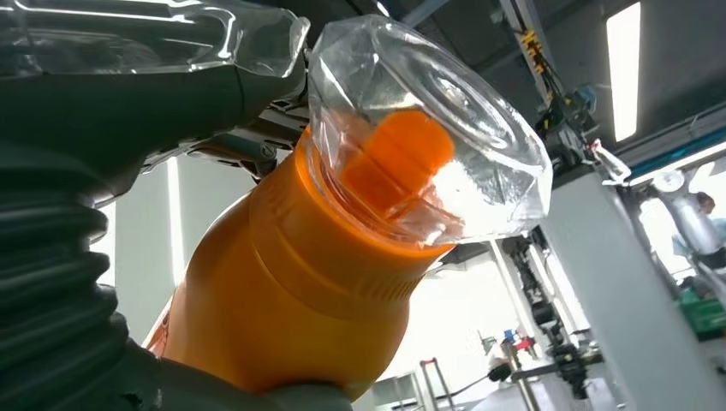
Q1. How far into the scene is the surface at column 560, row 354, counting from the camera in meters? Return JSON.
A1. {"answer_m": 1.24}

